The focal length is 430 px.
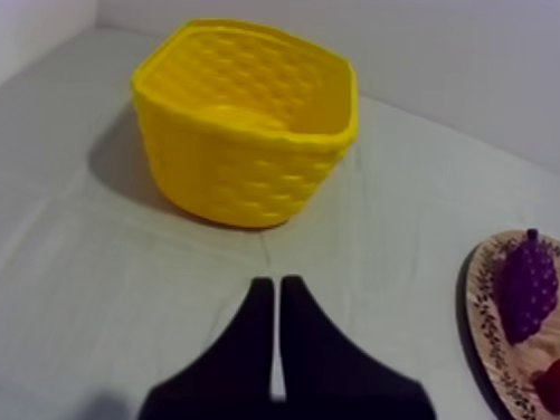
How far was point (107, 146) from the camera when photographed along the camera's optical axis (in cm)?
43.6

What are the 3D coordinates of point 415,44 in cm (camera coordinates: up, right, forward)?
(25.6, 20.9, 61.0)

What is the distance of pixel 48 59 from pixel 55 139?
0.696ft

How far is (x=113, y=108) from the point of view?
488 millimetres

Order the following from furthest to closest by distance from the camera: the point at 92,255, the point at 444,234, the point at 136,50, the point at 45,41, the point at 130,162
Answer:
the point at 136,50 → the point at 45,41 → the point at 444,234 → the point at 130,162 → the point at 92,255

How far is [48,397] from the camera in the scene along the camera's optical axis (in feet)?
0.764

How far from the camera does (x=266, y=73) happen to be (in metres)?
0.505

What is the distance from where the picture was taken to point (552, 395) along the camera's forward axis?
0.993 ft

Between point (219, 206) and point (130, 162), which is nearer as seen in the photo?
point (219, 206)

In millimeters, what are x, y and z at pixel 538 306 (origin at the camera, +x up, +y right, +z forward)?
(-93, 250, 356)

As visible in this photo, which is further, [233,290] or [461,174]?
[461,174]

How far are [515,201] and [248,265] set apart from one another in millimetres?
430

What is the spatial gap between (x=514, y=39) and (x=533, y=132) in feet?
0.564

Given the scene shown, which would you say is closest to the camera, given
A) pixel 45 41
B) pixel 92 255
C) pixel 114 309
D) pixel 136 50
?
pixel 114 309

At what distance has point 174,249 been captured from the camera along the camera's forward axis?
35.8 centimetres

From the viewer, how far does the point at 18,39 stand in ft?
1.551

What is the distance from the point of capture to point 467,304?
376 mm

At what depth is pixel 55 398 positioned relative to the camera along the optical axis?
0.234 m

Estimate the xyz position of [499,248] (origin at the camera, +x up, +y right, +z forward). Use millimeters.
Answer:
(-44, 254, 454)

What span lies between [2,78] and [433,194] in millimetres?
586

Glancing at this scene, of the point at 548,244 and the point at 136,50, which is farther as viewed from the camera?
the point at 136,50

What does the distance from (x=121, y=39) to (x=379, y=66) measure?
1.372ft

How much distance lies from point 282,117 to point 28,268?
34.5cm
